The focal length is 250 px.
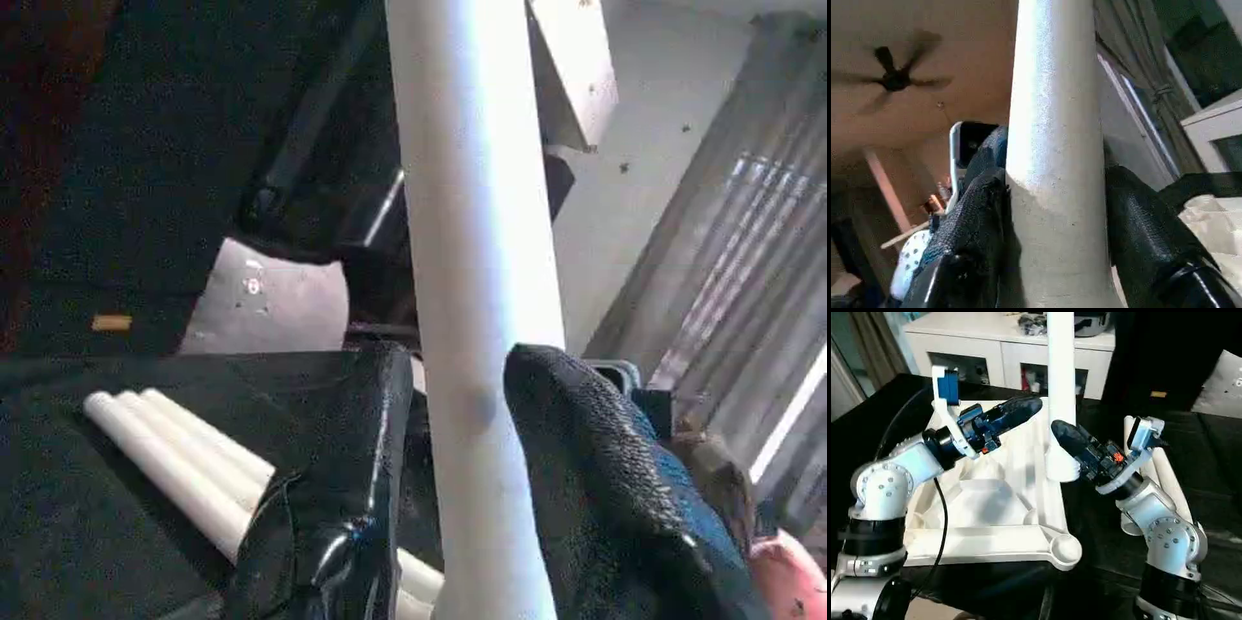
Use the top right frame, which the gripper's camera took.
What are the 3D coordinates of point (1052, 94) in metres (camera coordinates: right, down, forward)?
(0.006, -0.024, 0.098)

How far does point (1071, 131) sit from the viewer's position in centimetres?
9.3

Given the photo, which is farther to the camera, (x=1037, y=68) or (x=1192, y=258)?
(x=1037, y=68)

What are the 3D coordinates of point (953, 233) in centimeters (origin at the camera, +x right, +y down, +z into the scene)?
(-2.2, 2.1, 6.6)

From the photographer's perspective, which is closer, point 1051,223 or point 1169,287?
point 1169,287

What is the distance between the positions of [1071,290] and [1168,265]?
0.095 ft

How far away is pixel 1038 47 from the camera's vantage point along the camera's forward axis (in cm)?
10.9

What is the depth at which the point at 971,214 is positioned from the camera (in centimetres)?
7.3

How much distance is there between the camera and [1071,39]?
0.11 metres

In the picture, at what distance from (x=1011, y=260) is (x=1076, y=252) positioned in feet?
0.07

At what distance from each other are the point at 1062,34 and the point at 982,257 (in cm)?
9.4

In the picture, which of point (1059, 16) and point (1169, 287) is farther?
point (1059, 16)

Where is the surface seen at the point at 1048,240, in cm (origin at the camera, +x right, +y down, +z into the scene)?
(0.4, 2.7, 8.0)

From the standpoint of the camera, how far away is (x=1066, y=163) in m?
0.09

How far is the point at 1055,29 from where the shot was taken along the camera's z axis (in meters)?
0.11

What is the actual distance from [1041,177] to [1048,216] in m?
0.01

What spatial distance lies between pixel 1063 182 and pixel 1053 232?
0.056ft

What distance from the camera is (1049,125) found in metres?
0.09

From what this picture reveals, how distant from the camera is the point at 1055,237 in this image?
0.08 m

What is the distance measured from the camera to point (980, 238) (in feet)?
0.23

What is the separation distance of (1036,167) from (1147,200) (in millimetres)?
37
